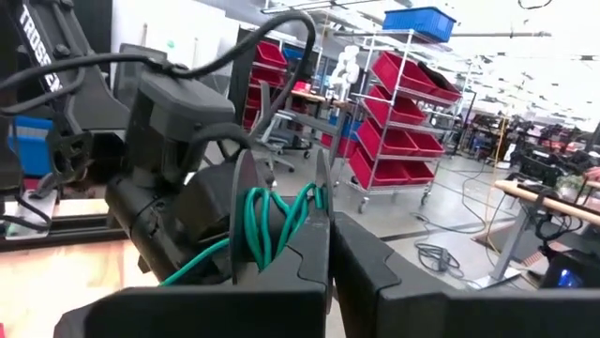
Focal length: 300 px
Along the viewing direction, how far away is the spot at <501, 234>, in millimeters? 3069 millimeters
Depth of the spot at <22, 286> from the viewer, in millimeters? 412 millimeters
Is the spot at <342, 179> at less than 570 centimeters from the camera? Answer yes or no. yes
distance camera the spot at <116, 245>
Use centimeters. 53.7 centimeters
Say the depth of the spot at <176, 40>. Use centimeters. 409.4 centimeters
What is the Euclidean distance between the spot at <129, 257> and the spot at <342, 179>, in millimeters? 3065 millimeters
